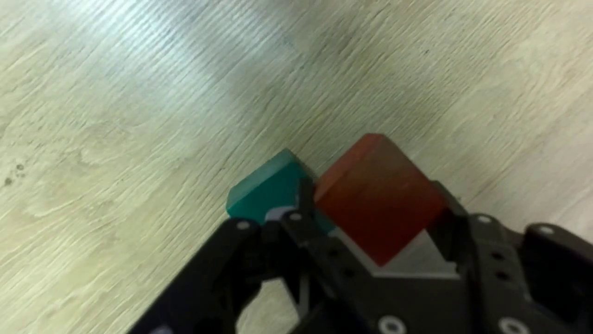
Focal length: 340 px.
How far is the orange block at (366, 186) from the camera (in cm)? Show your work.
Real span ≈ 4.7 cm
Endpoints: (339, 158), (414, 236)
Span in pixels = sqrt((414 - 339)^2 + (236 - 158)^2) = 108 px
Depth = focal length * real span / span in pixels = 340 * 4.7 / 108 = 14.8 cm
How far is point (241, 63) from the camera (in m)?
0.227
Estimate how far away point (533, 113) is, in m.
0.267
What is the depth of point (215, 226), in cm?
24.2
